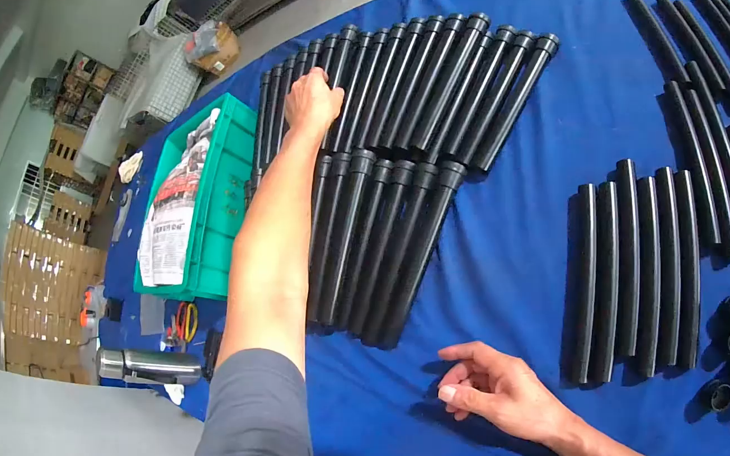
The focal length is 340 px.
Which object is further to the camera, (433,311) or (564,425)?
(433,311)

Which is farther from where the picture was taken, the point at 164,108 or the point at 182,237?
the point at 164,108

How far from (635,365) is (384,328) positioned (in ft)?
1.021

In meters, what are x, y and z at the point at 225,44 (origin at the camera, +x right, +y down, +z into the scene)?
(-1.291, -1.628, 2.576)

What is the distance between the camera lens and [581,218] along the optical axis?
1.080 feet

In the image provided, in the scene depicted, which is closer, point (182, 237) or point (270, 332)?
point (270, 332)

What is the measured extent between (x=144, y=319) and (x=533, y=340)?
1.005m

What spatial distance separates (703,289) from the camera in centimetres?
22.8

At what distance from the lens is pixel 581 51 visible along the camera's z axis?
1.270 ft

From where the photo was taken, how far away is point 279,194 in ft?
1.144

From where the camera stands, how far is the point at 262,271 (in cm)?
29.2

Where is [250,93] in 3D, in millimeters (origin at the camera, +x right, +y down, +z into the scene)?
(-329, -373, 868)

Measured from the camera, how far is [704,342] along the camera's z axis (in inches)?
8.27

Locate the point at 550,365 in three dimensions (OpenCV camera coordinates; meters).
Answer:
(0.200, 0.152, 0.315)

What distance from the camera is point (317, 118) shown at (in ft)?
1.432

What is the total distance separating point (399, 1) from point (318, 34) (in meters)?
0.231

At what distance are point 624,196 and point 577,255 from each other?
8.9cm

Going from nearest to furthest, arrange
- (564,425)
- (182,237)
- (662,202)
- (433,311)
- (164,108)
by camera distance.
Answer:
(564,425), (662,202), (433,311), (182,237), (164,108)

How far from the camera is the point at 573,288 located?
320 mm

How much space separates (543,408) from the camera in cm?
25.3

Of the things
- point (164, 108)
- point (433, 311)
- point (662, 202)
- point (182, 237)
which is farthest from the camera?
point (164, 108)

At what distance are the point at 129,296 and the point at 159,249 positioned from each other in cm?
65.2

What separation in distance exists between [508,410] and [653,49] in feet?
1.708
